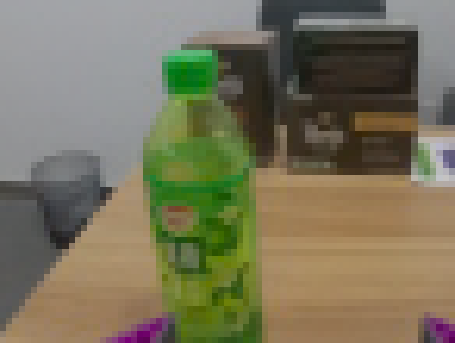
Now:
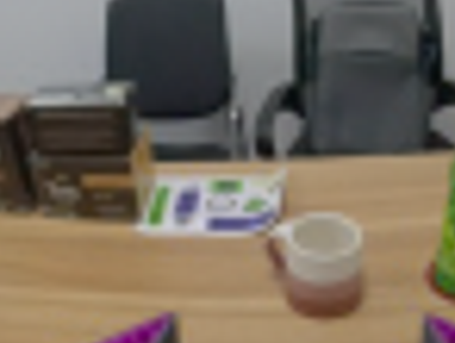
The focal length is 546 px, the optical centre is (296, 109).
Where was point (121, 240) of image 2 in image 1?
[394, 190]
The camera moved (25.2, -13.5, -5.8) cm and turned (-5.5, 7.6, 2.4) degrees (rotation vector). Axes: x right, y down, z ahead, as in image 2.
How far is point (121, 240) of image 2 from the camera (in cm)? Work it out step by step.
Same point in image 1: (394, 190)
Lens distortion: too large to triangulate
Estimated depth ~ 64.4 cm
